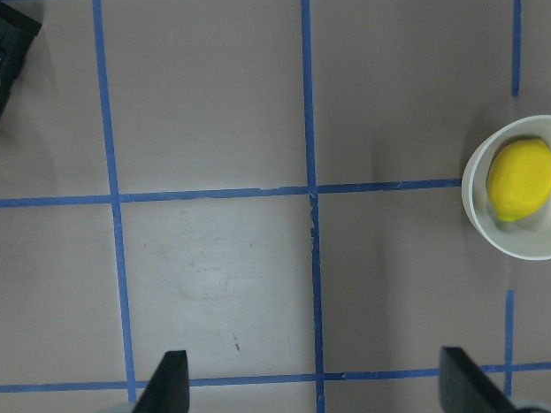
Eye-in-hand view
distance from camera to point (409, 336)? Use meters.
0.511 m
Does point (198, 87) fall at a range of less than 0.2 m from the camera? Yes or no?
no
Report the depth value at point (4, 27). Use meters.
0.455 m
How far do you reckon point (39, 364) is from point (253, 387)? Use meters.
0.273 m
